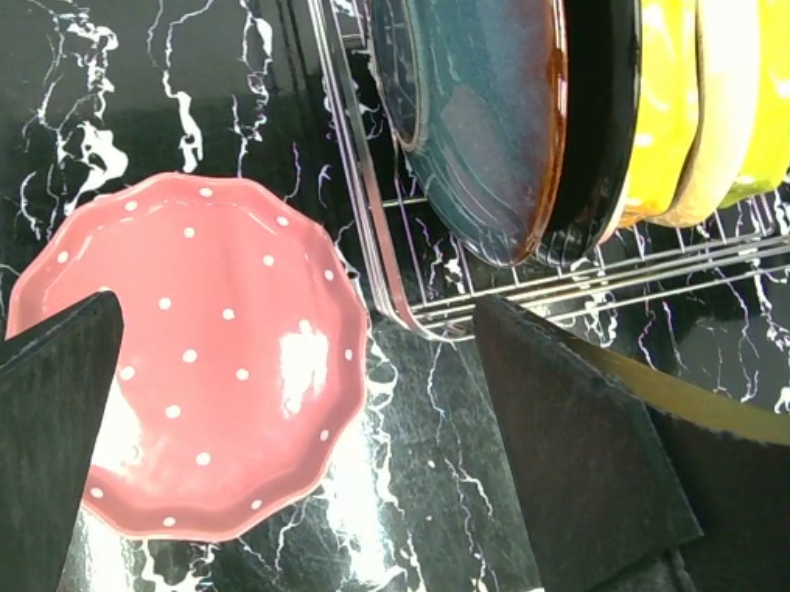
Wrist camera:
Compare the pink plate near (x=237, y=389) and the dish rack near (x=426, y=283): which is nearer the fingertips?
Nearer: the pink plate
